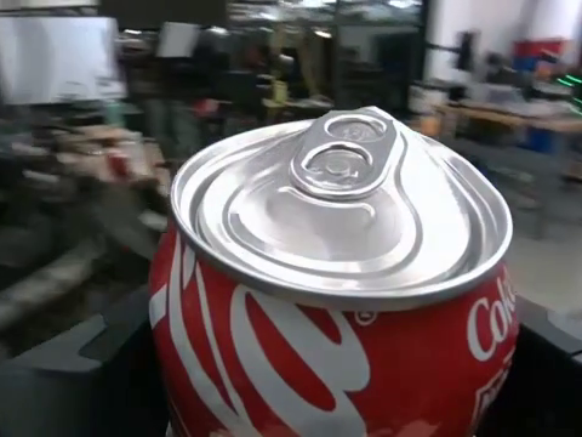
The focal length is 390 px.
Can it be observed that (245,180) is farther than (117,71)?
No

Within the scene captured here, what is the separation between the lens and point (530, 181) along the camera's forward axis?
3351mm

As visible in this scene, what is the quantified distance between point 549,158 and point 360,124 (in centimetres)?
354.1

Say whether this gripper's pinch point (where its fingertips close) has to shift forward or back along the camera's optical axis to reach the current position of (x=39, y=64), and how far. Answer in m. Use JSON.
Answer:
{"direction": "forward", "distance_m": 2.963}

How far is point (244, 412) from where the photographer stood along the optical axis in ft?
0.203

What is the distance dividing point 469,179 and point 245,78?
396.6 centimetres

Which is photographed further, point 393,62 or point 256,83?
point 393,62

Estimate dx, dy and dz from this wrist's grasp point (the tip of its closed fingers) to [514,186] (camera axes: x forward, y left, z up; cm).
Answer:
(332.9, -192.9, 29.7)

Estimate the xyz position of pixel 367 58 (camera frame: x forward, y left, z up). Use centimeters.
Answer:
(413.7, -80.8, 167.5)

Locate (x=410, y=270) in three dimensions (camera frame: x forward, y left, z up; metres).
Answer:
(0.062, -0.019, -0.008)

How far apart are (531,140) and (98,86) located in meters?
3.523

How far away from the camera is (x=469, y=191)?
76 mm

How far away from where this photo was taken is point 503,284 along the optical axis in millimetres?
70

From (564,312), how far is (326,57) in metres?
3.079

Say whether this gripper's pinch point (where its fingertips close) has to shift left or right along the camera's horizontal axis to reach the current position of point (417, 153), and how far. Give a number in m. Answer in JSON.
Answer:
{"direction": "right", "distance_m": 0.018}

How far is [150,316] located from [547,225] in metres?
3.494

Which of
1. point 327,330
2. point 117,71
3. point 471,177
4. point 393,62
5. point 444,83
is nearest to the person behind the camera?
point 327,330

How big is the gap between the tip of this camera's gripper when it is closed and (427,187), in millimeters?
46

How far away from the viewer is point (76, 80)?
317.9 centimetres

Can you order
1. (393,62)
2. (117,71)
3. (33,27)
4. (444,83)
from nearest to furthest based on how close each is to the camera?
(33,27)
(117,71)
(444,83)
(393,62)

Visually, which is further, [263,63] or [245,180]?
[263,63]

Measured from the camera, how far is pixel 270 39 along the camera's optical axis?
12.540ft

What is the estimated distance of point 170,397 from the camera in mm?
71

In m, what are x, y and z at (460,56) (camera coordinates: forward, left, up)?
(3.967, -1.700, 1.628)

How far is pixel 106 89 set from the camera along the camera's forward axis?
10.720 ft

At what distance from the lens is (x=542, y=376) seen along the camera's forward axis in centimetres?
6.4
